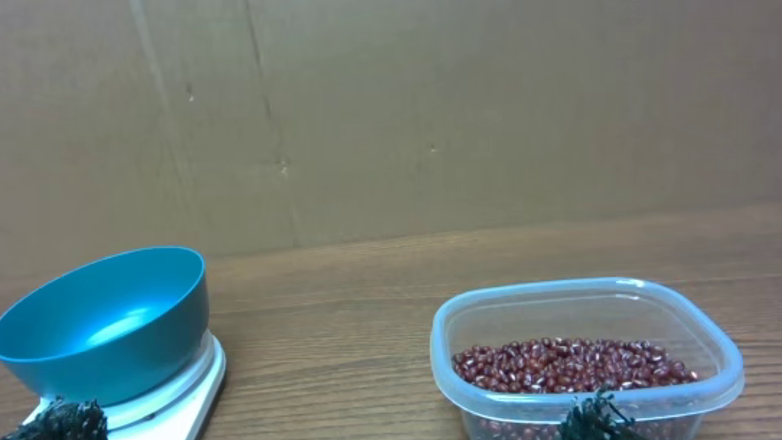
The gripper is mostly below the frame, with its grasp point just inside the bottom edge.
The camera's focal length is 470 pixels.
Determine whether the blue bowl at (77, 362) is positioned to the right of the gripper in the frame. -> No.
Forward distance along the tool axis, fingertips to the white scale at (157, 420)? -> 19.3 cm.
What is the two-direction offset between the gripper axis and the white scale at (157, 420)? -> 13.3 cm to the left, 18.4 cm down.
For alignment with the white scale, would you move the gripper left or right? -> Left.
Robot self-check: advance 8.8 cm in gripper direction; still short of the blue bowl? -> Yes.
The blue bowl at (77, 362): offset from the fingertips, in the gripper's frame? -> 17.1 cm to the left, 11.9 cm down, 17.8 cm forward.
